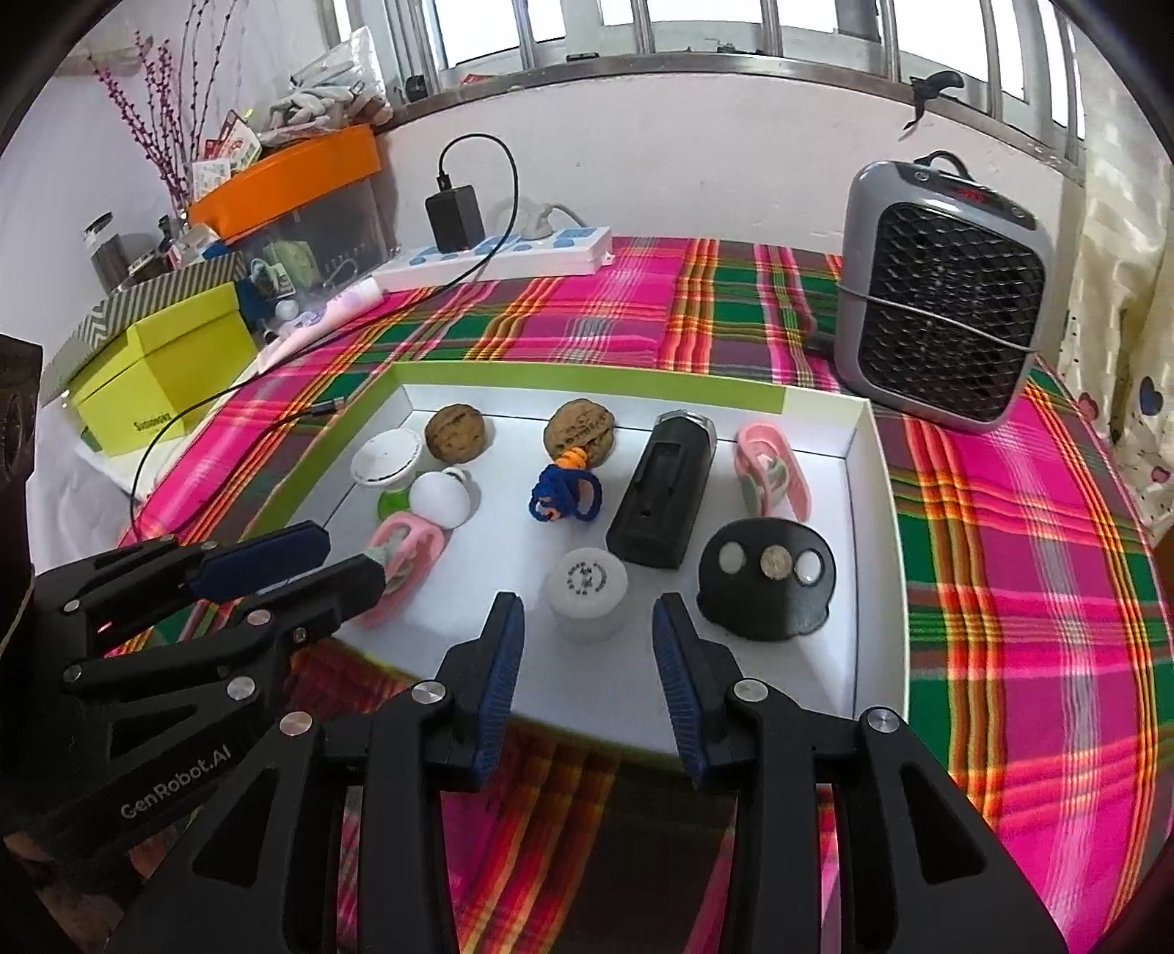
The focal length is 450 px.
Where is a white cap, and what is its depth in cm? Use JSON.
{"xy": [587, 588], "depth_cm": 14.0}
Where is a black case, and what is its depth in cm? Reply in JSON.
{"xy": [662, 487], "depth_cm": 16.1}
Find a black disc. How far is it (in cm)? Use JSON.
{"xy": [767, 576], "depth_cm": 13.0}
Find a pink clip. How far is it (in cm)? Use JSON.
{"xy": [404, 551], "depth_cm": 16.1}
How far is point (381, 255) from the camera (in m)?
0.53
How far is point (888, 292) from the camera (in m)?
0.16
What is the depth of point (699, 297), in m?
0.31
